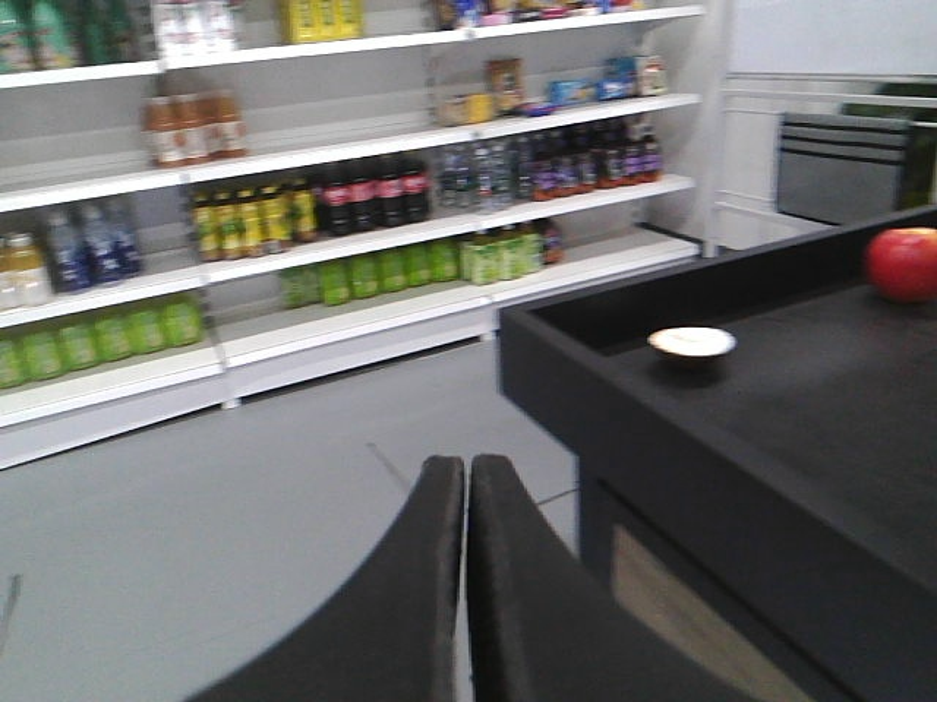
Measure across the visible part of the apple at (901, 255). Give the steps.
Physical span: about 8.5 cm
Endpoints: (901, 228), (901, 302)
Apparent span = 302 - 228 = 74 px
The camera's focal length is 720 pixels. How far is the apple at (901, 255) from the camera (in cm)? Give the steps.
Distance from the camera = focal length * physical span / apparent span = 720 * 8.5 / 74 = 82.7 cm
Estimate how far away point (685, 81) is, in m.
2.90
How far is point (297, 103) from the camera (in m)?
2.49
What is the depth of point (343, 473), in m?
1.91
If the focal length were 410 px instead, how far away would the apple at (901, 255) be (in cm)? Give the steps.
Distance from the camera = focal length * physical span / apparent span = 410 * 8.5 / 74 = 47.1 cm
